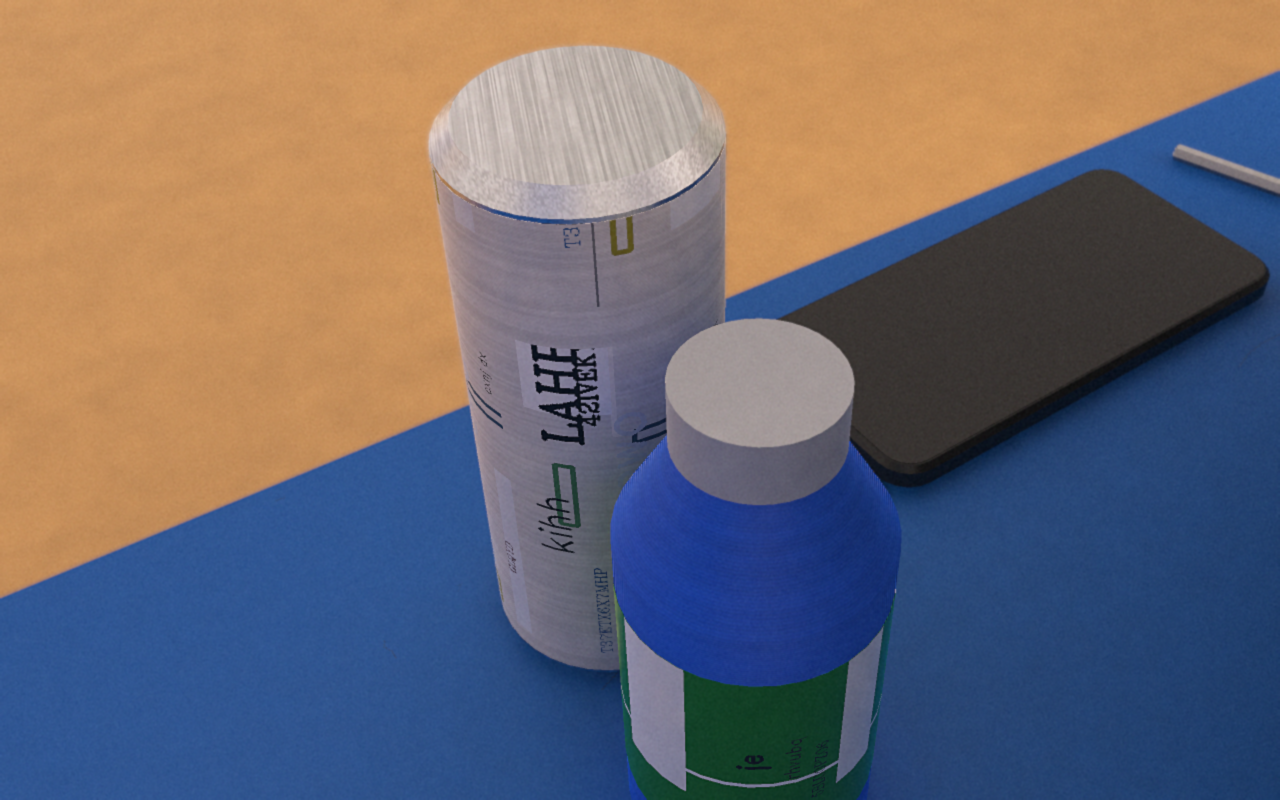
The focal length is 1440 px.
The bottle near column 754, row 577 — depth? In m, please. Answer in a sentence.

The camera sees the bottle near column 754, row 577 at a depth of 0.23 metres.

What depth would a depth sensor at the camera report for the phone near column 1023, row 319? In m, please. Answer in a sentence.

The photo places the phone near column 1023, row 319 at a depth of 0.40 metres.

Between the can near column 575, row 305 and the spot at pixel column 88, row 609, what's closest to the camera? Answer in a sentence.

Looking at the can near column 575, row 305 and the spot at pixel column 88, row 609, what sits nearer the lens is the can near column 575, row 305.

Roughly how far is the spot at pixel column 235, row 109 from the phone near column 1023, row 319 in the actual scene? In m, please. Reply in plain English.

Straight-line distance, the spot at pixel column 235, row 109 to the phone near column 1023, row 319: 1.44 metres.

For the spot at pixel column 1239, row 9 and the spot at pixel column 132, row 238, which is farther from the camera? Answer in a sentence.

Comparing the spot at pixel column 132, row 238 and the spot at pixel column 1239, row 9, the more distant object is the spot at pixel column 1239, row 9.

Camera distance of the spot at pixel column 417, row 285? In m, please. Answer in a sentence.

The depth of the spot at pixel column 417, row 285 is 1.43 metres.

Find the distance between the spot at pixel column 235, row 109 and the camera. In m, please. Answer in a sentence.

The spot at pixel column 235, row 109 is at a depth of 1.68 metres.

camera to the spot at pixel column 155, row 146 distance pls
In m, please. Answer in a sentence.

Seen from the camera, the spot at pixel column 155, row 146 lies at a depth of 1.63 metres.

